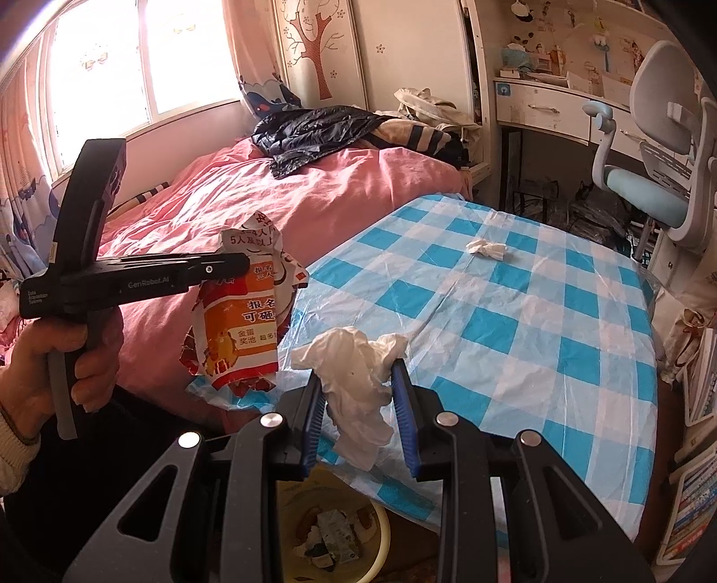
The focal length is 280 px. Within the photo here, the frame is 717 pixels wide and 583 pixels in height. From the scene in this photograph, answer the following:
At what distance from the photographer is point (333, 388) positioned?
0.347ft

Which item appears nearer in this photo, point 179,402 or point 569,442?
point 569,442

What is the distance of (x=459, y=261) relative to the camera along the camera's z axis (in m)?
0.380

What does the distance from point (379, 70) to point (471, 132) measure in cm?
60.4

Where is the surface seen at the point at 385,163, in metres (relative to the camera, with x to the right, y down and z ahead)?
(0.068, -0.351, 0.636)

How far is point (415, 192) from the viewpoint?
58.7 centimetres

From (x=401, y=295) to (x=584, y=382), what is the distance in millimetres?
237

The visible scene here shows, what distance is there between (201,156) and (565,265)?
5.393ft

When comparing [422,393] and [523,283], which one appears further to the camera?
[523,283]

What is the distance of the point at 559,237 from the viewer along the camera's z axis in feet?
1.308

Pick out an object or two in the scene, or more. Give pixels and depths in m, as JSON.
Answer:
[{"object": "yellow trash bin", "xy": [332, 534], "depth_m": 0.393}, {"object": "crumpled white tissue", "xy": [354, 363], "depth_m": 0.111}]

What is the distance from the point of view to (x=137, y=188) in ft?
3.287

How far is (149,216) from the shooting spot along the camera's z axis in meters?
0.805

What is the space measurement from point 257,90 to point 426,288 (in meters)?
1.472

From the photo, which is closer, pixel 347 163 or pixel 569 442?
pixel 569 442

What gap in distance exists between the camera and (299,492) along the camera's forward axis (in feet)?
1.279

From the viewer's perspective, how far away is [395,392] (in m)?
0.102

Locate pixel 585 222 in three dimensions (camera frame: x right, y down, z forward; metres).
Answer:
(1.127, -0.391, 0.981)
